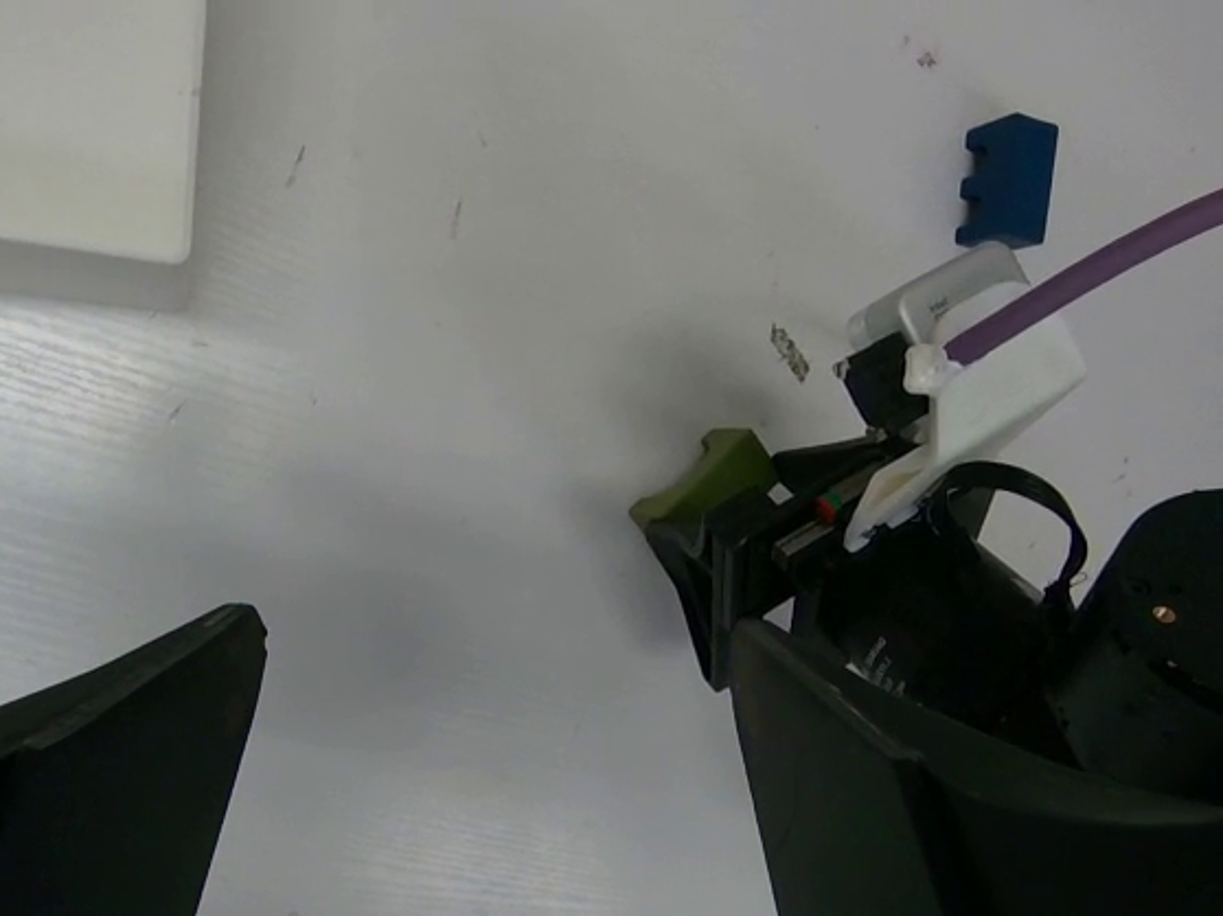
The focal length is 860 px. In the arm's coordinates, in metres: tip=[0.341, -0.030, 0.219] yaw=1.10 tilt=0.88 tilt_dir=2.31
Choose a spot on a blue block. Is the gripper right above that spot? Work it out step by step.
Blue block: at (1004, 191)
Spot straight below the gripper: (306, 538)
Gap right in the picture: about 0.335 m
Gap up in the picture: about 0.167 m
Picture right, in the arm's axes = (cos(yaw), sin(yaw)) = (cos(1.10), sin(1.10)) = (0.454, 0.891)
Picture up, in the arm's axes = (-sin(yaw), cos(yaw)) = (-0.891, 0.454)
Move = gap right * picture right + gap up * picture up = 0.335 * (0.454, 0.891) + 0.167 * (-0.891, 0.454) = (0.003, 0.374) m
Goal = tip + move = (0.341, -0.030) + (0.003, 0.374) = (0.344, 0.344) m
Length of the move = sqrt(0.003^2 + 0.374^2) = 0.374 m
Lined up (within 0.02 m)? 0.374 >= 0.02, so no
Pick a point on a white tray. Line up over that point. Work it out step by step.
White tray: at (12, 141)
Spot straight below the gripper: (306, 538)
Gap right in the picture: about -0.097 m
Gap up in the picture: about 0.138 m
Picture right, in the arm's axes = (cos(yaw), sin(yaw)) = (cos(1.10), sin(1.10)) = (0.454, 0.891)
Picture up, in the arm's axes = (-sin(yaw), cos(yaw)) = (-0.891, 0.454)
Move = gap right * picture right + gap up * picture up = -0.097 * (0.454, 0.891) + 0.138 * (-0.891, 0.454) = (-0.167, -0.024) m
Goal = tip + move = (0.341, -0.030) + (-0.167, -0.024) = (0.174, -0.054) m
Length of the move = sqrt((-0.167)^2 + (-0.024)^2) = 0.169 m
Already lined up (within 0.02 m)? 0.169 >= 0.02, so no
